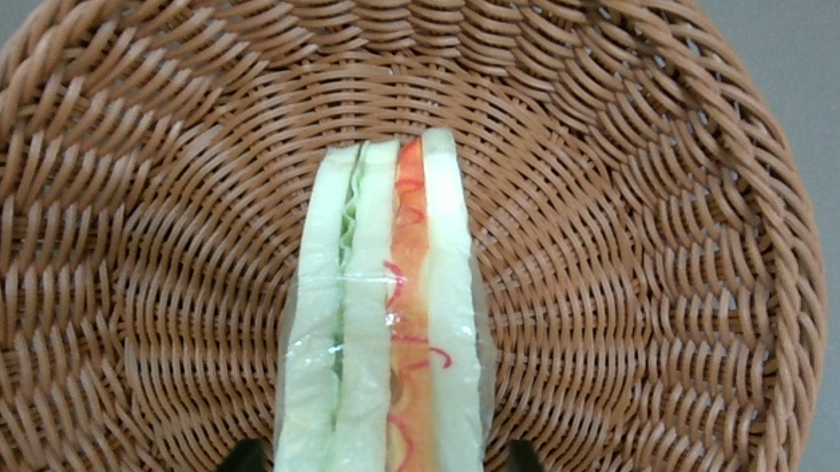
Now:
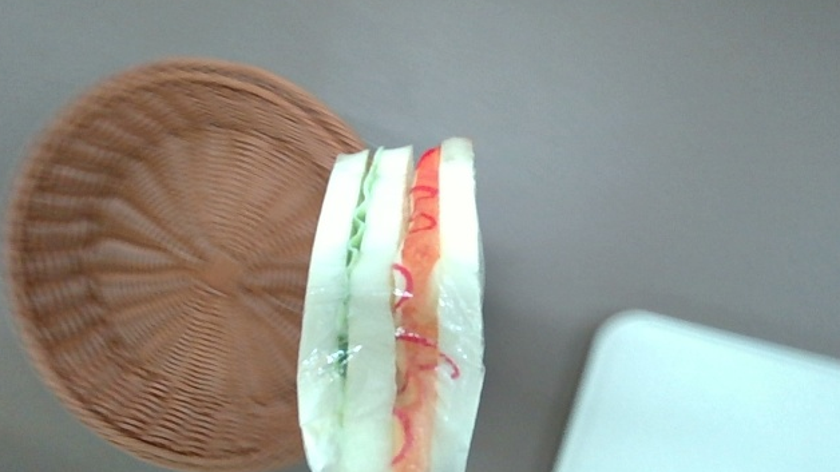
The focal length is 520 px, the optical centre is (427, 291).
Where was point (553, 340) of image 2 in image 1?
out of view
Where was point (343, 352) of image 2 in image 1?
moved
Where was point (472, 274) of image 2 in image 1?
moved
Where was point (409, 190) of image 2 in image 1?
moved
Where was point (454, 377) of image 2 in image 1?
moved
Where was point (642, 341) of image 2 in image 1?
out of view
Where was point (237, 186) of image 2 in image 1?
hidden
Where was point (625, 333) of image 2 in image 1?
out of view
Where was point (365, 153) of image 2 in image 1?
moved
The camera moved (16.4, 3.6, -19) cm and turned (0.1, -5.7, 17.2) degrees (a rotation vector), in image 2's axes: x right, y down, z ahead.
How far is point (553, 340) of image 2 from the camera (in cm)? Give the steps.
In image 1: out of view, so can't triangulate
Depth by eye ≈ 41.3 cm
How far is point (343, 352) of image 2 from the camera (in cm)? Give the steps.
In image 1: it moved, so can't triangulate
Depth by eye ≈ 12.9 cm
